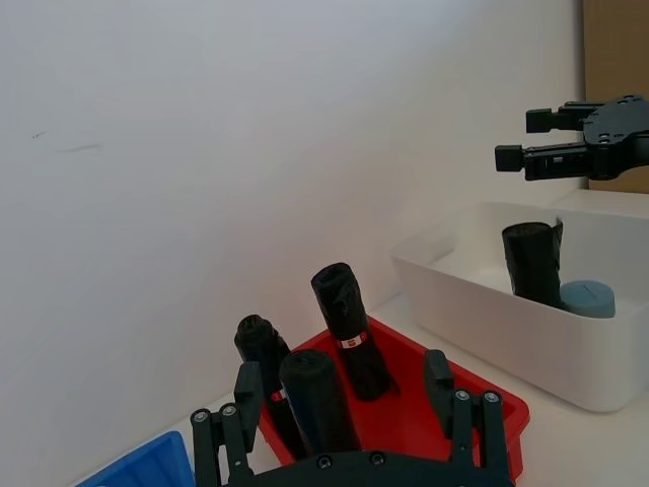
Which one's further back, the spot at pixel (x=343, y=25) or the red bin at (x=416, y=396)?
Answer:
Probably the spot at pixel (x=343, y=25).
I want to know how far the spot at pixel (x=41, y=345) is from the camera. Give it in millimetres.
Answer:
418 millimetres from the camera.
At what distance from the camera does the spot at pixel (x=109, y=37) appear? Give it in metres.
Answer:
Depth: 0.408 metres.
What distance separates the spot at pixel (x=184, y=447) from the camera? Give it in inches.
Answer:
Roughly 14.8 inches.
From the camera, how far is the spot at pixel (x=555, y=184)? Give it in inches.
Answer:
The depth is 31.6 inches.
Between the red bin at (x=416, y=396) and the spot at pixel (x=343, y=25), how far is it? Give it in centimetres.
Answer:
About 46.8 centimetres apart.
